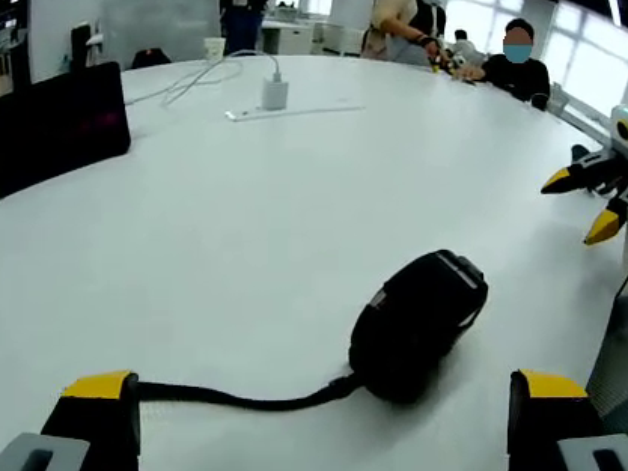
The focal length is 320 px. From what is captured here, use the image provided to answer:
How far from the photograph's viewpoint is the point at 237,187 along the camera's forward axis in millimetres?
358

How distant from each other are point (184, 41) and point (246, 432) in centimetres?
120.4

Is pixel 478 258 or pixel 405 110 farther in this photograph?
pixel 405 110

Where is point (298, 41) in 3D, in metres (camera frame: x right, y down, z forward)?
(-0.200, -2.177, 3.115)

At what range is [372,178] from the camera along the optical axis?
0.41m

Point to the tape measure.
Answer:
[417, 322]

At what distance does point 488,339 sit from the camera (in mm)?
235

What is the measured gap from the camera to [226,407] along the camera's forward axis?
171mm

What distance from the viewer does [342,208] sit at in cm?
35.1

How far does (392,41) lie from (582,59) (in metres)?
4.55

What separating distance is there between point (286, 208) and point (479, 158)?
0.42 metres

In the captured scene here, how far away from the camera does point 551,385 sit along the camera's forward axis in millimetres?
81

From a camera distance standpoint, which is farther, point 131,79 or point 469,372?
point 131,79

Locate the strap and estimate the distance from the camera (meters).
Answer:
(243, 401), 0.172 meters

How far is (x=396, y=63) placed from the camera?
1.41 metres

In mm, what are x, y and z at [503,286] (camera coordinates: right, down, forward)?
(194, 54, 284)

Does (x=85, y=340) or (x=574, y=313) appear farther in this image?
(x=574, y=313)

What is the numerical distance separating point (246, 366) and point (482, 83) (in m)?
2.02

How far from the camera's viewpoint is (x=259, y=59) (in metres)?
1.00
